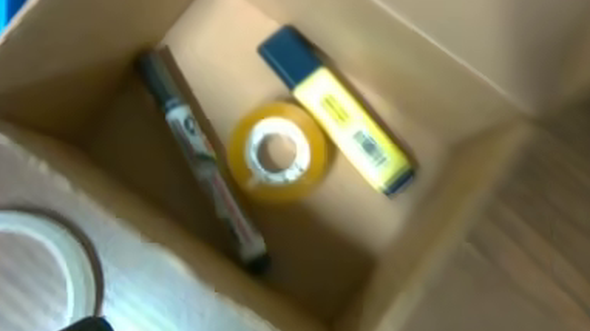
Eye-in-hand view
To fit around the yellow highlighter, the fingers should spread 27 millimetres.
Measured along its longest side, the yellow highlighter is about 115 millimetres.
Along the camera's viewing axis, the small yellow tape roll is 297 millimetres out.
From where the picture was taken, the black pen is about 282 millimetres away.
